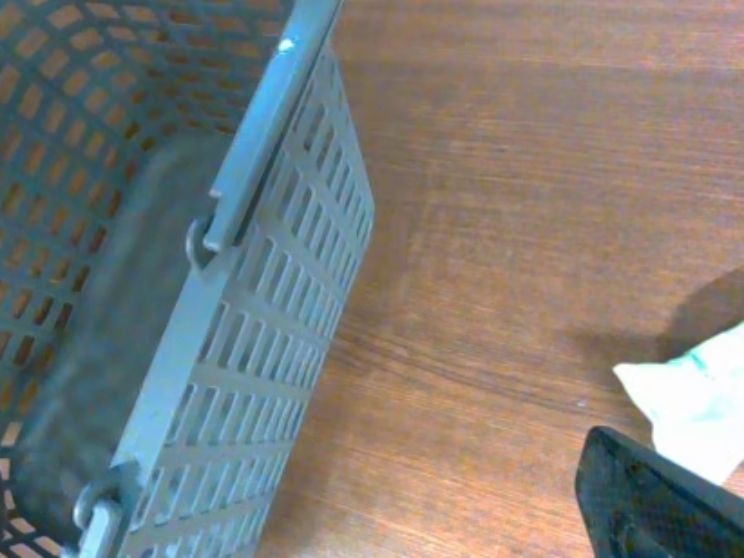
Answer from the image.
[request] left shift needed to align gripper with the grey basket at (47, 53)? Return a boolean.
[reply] true
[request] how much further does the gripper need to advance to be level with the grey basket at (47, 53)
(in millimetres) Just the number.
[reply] 371
